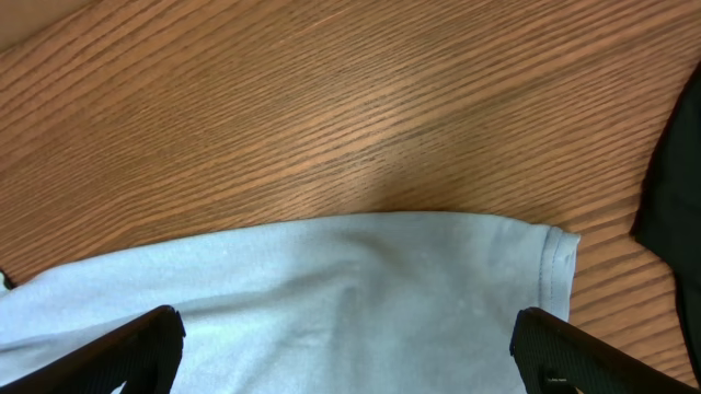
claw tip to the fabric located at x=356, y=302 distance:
14 centimetres
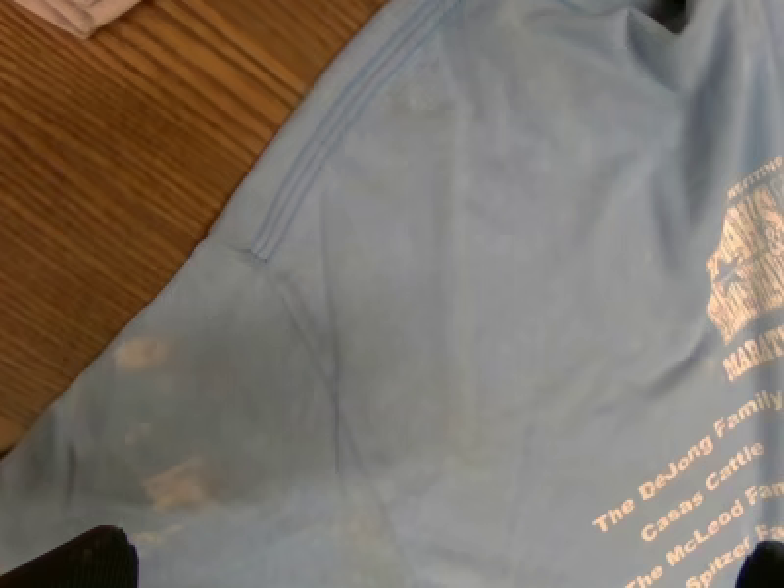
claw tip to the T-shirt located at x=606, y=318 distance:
20 centimetres
